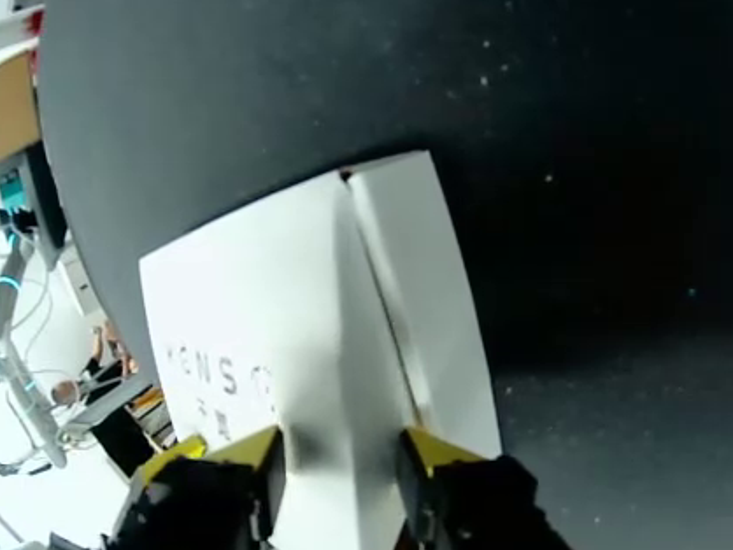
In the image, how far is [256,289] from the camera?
0.117 meters

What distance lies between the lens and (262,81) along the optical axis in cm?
14.1

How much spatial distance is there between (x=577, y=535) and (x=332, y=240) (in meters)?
0.206

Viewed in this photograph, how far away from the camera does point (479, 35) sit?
8.8cm

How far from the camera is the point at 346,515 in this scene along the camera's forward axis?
0.095 metres

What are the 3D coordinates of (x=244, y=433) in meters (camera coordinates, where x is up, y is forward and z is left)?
(-0.064, 0.133, 0.048)

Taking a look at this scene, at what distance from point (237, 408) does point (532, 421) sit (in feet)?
0.401

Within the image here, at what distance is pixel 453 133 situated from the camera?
4.25 inches

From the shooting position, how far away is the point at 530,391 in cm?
13.0

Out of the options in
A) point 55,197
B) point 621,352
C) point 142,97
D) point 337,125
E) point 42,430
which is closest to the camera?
point 621,352

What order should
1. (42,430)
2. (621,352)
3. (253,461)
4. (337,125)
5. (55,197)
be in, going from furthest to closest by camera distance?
(42,430) > (55,197) > (337,125) > (621,352) > (253,461)

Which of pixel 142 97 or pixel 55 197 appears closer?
pixel 142 97

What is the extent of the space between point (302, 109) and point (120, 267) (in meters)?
0.378

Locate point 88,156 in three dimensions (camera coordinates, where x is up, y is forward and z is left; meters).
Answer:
(0.143, 0.321, 0.319)

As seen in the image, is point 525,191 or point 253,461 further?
point 525,191

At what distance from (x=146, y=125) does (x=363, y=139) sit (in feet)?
0.612

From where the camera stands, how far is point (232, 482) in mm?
67

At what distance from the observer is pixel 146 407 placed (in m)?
2.130

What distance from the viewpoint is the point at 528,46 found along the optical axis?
82mm

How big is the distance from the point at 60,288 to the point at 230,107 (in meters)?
3.104

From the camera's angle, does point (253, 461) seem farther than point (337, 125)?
No

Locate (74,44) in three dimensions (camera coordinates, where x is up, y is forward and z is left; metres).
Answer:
(0.266, 0.249, 0.317)

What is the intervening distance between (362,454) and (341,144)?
0.108 m
